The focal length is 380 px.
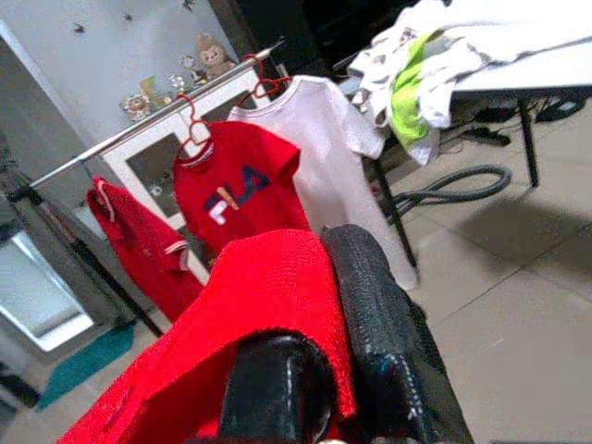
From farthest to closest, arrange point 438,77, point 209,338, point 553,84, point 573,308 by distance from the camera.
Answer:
point 573,308 > point 438,77 > point 553,84 > point 209,338

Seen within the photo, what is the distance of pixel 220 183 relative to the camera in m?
1.01

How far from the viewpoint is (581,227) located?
3.498 feet

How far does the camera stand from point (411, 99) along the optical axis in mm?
665

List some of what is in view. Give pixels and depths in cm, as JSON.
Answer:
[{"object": "metal clothes rail", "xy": [131, 131], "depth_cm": 92.6}]

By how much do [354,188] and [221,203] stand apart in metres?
0.38

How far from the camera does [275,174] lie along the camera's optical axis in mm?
903

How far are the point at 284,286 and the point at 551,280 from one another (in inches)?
45.46

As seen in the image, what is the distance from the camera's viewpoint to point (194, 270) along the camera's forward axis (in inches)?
36.80

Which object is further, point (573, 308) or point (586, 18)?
point (573, 308)

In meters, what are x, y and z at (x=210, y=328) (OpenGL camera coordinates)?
(-0.015, -0.019, -0.063)

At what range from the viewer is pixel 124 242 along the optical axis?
100.0cm

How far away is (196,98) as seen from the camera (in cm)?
95.9

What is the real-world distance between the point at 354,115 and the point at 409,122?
268 mm

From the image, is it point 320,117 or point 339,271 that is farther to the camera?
point 320,117

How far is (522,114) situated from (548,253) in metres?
0.46

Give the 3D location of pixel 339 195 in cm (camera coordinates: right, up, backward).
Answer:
(12.6, 6.6, -107.5)

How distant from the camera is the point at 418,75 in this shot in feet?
2.19
